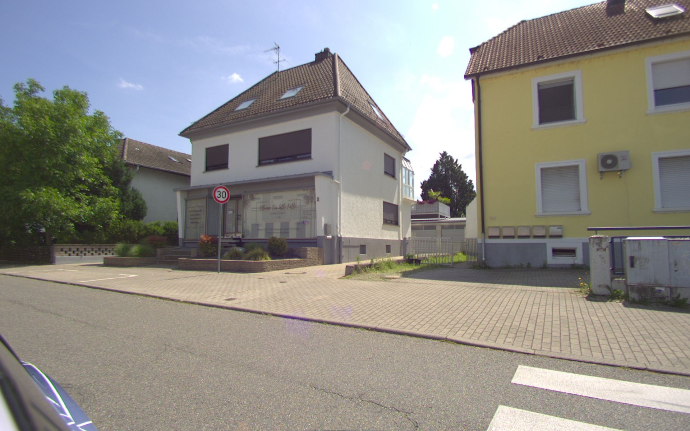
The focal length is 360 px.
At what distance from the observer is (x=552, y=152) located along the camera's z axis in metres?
12.4

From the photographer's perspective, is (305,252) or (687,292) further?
(305,252)

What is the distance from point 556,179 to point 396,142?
1141 cm

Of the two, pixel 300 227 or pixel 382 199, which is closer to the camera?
pixel 300 227

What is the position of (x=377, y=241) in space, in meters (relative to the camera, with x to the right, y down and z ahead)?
(2.13, 1.52, 20.22)

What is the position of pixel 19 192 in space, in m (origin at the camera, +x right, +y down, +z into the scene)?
(-15.62, -1.03, 17.52)

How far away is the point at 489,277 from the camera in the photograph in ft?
32.8

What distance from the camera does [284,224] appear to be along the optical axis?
674 inches

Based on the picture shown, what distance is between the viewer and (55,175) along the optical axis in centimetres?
1974

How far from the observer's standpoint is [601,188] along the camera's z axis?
1172 cm

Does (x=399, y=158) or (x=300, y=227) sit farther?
(x=399, y=158)

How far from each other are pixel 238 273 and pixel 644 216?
512 inches

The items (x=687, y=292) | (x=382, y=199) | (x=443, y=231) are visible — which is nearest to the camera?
(x=687, y=292)

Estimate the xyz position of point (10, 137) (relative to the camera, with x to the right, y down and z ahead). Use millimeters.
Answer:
(-16503, -3740, 18010)

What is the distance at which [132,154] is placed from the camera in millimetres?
26443

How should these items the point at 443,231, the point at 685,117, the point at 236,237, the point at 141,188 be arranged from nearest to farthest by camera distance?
the point at 685,117, the point at 236,237, the point at 141,188, the point at 443,231

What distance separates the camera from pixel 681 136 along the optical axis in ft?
35.7

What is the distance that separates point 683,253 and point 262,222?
15064mm

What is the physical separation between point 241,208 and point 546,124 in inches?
576

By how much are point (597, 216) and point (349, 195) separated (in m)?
9.97

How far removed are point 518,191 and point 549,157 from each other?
1.48m

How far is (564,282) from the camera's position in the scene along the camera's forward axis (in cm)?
872

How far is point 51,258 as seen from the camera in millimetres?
18335
